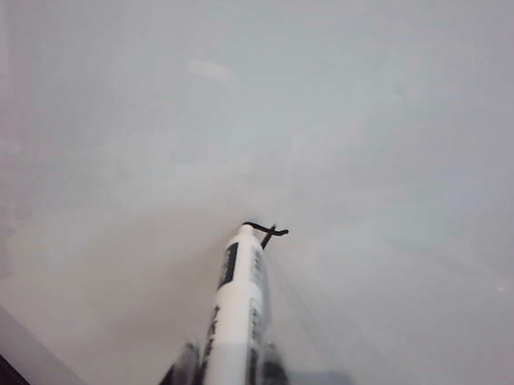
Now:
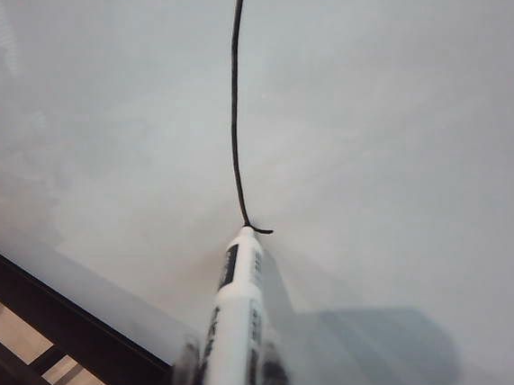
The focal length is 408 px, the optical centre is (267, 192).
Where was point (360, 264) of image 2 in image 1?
out of view
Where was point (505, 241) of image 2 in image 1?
out of view
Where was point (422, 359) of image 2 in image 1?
out of view
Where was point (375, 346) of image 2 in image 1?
out of view
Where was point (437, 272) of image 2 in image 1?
out of view
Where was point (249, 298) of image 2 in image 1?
moved
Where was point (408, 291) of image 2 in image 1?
out of view
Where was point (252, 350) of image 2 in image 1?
on the gripper
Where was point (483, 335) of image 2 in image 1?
out of view
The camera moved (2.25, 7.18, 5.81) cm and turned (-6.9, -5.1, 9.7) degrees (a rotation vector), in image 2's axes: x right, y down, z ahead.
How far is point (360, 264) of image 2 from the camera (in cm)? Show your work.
In image 1: out of view, so can't triangulate
Estimated depth ≈ 16.1 cm
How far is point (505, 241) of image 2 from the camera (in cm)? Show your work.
In image 1: out of view, so can't triangulate
Estimated depth ≈ 12.3 cm
